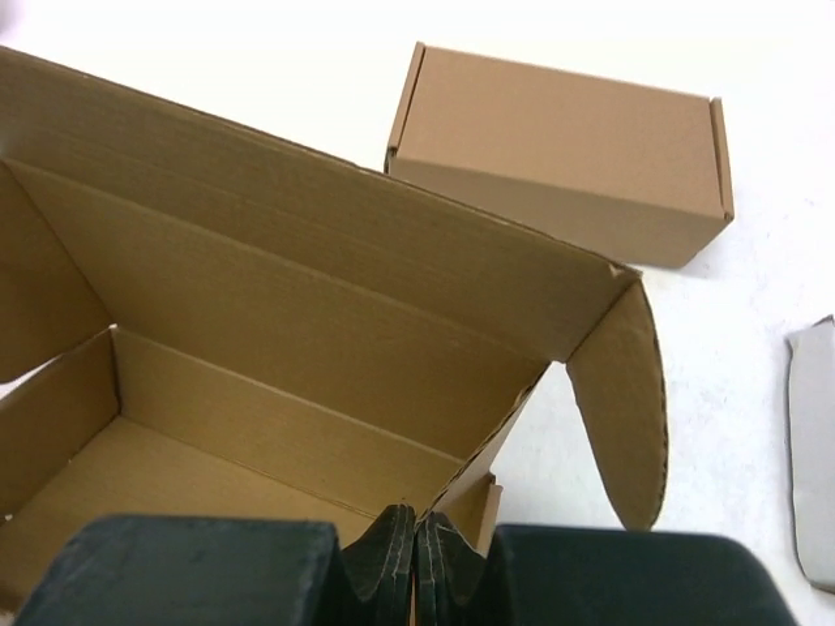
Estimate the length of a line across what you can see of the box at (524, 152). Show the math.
Actual size ≈ 17.8 cm
Opposite edges: (392, 128), (731, 192)
Size in pixels = sqrt((731 - 392)^2 + (192 - 128)^2) = 345 px
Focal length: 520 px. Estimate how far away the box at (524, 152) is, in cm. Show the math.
Distance from the camera = focal length * actual size / size in pixels = 520 * 17.8 / 345 = 26.8 cm
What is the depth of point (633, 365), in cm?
11.1
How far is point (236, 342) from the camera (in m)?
0.178
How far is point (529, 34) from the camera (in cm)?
39.7
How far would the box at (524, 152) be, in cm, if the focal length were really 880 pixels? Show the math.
Distance from the camera = focal length * actual size / size in pixels = 880 * 17.8 / 345 = 45.4 cm
